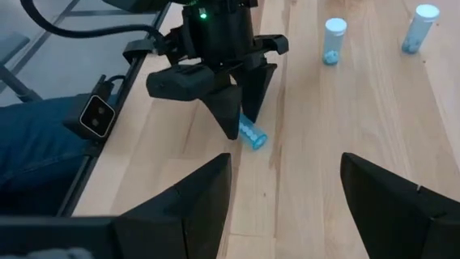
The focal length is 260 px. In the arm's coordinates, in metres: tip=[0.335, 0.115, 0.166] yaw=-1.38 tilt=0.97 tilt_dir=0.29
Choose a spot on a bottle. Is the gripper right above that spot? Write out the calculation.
Bottle: at (427, 11)
Going straight down, the gripper lands at: (297, 240)
Offset right in the image ~ 0.182 m
Offset up in the image ~ 0.246 m
Image right, in the arm's axes = (cos(yaw), sin(yaw)) = (cos(-1.38), sin(-1.38)) = (0.190, -0.982)
Image up, in the arm's axes = (-sin(yaw), cos(yaw)) = (0.982, 0.190)
Move = offset right * image right + offset up * image up = 0.182 * (0.190, -0.982) + 0.246 * (0.982, 0.190) = (0.276, -0.132) m
Target = tip + move = (0.335, 0.115) + (0.276, -0.132) = (0.611, -0.017) m
Distance to move = sqrt(0.276**2 + (-0.132)**2) = 0.306 m
Lined up (within 0.02 m)? 0.306 >= 0.02, so no
